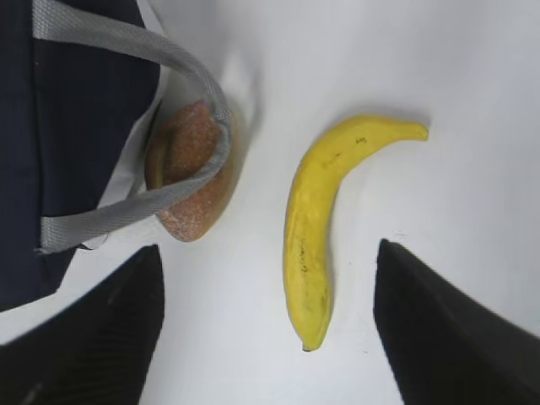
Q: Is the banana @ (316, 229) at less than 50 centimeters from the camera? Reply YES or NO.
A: YES
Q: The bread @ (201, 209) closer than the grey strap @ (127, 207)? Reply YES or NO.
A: NO
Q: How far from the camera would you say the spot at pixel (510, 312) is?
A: 32.7 centimeters
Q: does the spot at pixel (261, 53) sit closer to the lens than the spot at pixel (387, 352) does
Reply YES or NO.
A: NO
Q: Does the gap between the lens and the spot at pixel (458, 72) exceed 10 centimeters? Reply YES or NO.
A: YES
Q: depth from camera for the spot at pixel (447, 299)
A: 8.7 centimeters
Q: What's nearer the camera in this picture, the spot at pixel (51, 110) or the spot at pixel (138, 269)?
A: The spot at pixel (138, 269)
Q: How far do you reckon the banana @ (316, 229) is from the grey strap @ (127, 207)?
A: 14.3 centimeters
